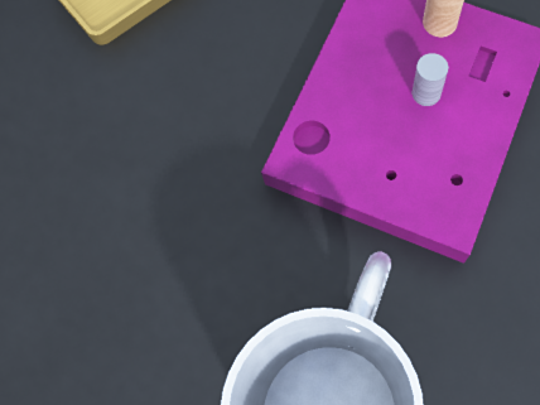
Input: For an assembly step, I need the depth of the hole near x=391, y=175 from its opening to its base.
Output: Approximately 1.0 centimetres.
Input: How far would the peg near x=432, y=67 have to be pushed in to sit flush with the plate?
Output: Approximately 2.9 centimetres.
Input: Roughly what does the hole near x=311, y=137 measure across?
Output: Approximately 2.1 centimetres.
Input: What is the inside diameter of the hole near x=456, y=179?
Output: Approximately 0.7 centimetres.
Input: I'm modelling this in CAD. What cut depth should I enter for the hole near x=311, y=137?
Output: Approximately 0.7 centimetres.
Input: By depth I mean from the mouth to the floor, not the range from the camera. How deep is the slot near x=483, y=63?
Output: Approximately 0.4 centimetres.
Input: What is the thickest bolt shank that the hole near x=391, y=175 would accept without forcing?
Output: Approximately 0.6 centimetres.
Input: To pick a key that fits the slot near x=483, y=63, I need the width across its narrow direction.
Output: Approximately 1.0 centimetres.
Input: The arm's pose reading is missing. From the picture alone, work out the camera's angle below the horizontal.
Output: Approximately 70°.
